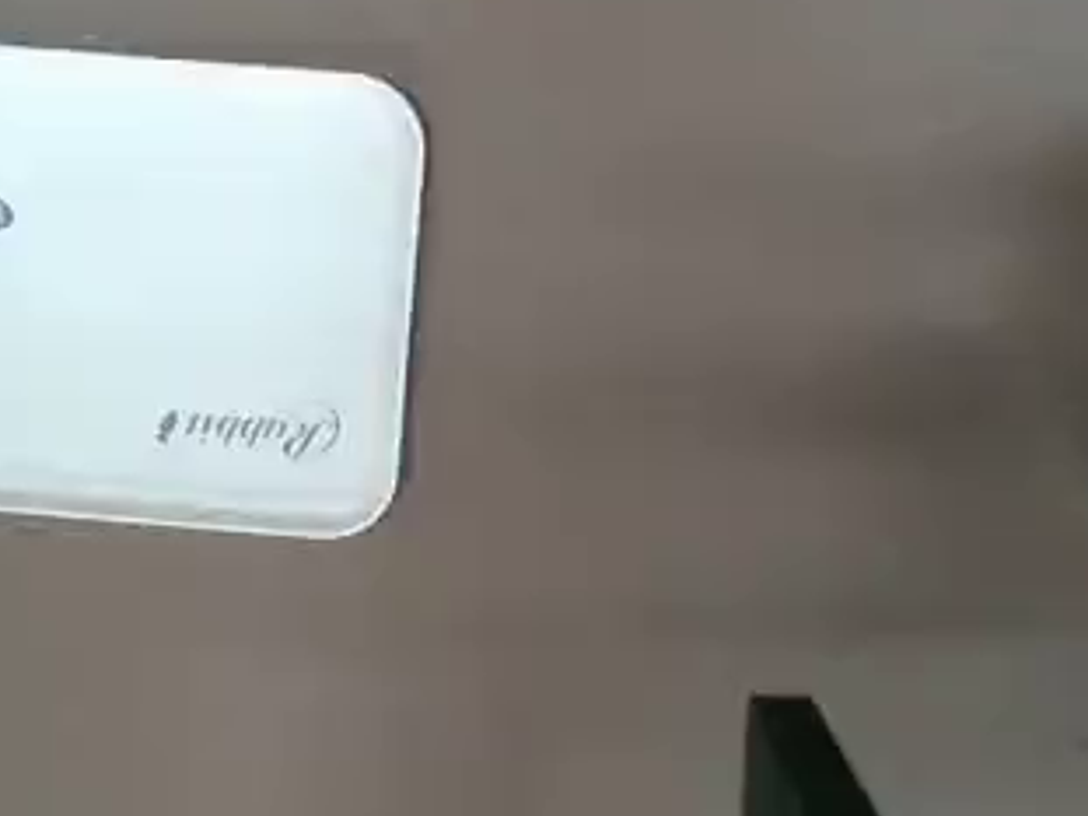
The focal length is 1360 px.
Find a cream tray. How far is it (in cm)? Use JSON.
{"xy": [89, 285], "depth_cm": 63.9}
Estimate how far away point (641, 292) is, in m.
0.640
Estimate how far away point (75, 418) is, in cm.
65.1
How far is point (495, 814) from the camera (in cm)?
68.9
